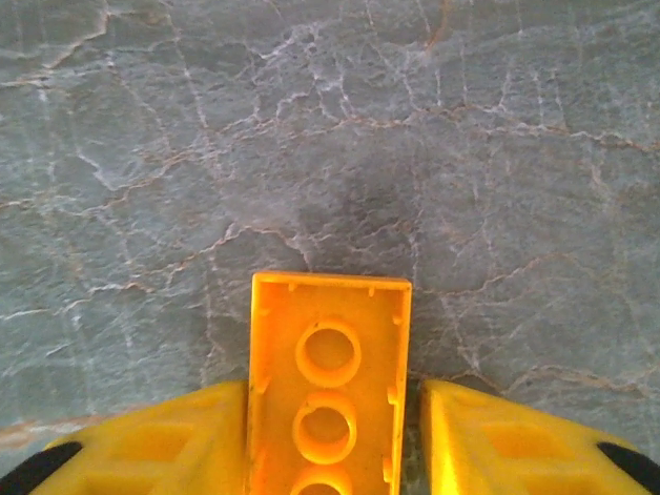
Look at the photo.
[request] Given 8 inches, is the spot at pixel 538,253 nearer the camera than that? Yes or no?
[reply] yes
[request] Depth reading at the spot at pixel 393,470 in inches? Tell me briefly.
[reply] Approximately 3.3 inches.
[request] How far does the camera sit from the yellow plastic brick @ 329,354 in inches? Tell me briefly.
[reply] 3.4 inches.
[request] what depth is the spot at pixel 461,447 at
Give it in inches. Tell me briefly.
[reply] It's about 2.5 inches away.
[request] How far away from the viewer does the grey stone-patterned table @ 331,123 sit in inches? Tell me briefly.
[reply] 3.7 inches or so.
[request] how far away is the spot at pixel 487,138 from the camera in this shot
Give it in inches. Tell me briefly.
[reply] Estimated at 3.6 inches.
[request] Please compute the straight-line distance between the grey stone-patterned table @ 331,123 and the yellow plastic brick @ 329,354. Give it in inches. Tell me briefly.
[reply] ~2.0 inches
